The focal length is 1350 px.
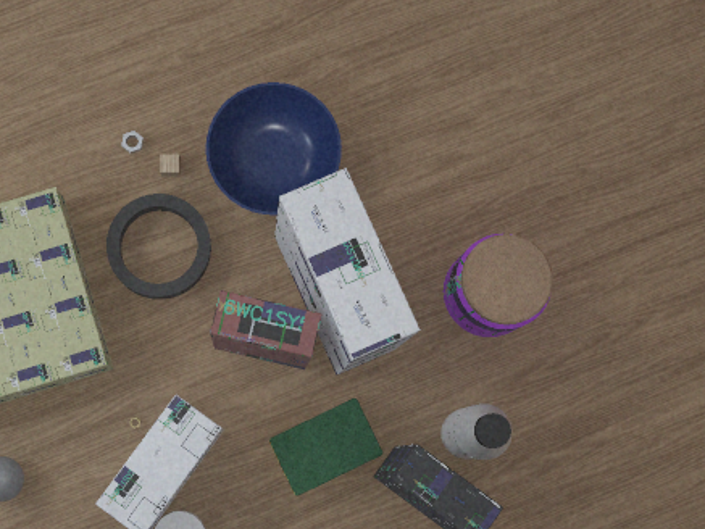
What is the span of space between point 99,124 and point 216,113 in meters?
0.13

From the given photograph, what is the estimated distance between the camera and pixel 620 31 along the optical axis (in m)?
1.39

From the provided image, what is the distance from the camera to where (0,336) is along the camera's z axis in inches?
48.78

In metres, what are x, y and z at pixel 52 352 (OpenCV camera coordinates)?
(-0.278, 0.082, 1.241)

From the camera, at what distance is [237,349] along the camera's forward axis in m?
1.25

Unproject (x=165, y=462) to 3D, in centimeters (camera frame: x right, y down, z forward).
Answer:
(-16.8, 17.8, 120.9)

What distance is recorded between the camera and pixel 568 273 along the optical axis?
135.3 centimetres

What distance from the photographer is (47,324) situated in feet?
4.08

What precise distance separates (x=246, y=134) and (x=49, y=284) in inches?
9.82

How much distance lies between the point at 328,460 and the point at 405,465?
157mm

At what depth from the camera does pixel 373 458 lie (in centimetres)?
127.8

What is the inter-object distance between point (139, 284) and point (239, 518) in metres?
0.24

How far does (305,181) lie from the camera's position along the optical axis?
1.34 meters

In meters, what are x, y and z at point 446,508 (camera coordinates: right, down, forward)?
(0.077, 0.203, 1.130)

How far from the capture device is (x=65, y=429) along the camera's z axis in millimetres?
1294

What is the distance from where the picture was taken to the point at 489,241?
1.24 m
